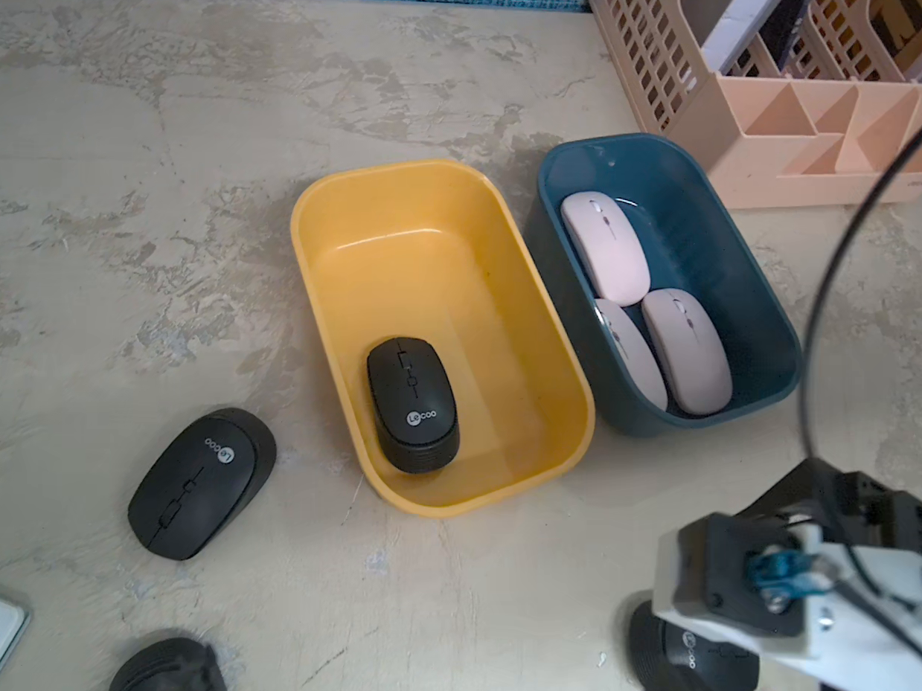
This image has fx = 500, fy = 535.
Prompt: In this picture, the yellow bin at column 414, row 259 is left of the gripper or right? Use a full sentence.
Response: With the gripper as reference, the yellow bin at column 414, row 259 sits to the left.

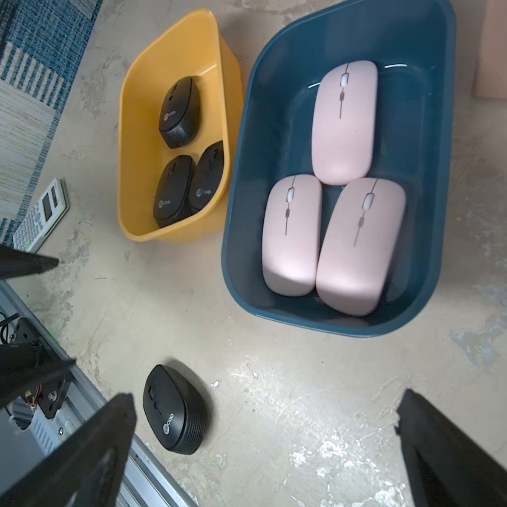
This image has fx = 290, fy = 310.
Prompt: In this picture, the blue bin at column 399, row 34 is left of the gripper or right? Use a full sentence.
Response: With the gripper as reference, the blue bin at column 399, row 34 sits to the right.

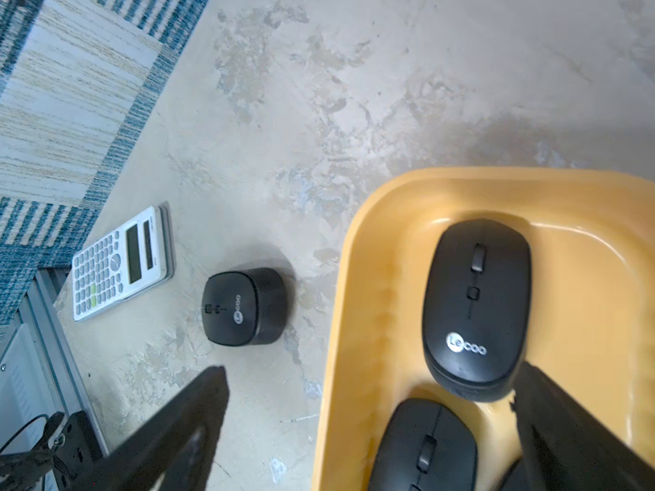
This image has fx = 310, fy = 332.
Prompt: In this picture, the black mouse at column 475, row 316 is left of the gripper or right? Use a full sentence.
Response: With the gripper as reference, the black mouse at column 475, row 316 sits to the right.

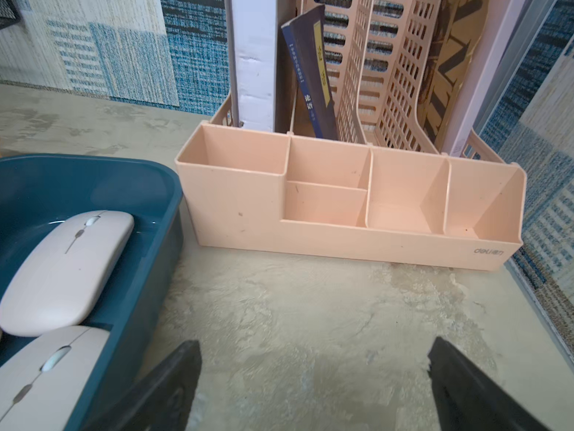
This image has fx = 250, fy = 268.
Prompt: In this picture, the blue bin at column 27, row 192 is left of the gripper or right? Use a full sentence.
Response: With the gripper as reference, the blue bin at column 27, row 192 sits to the left.

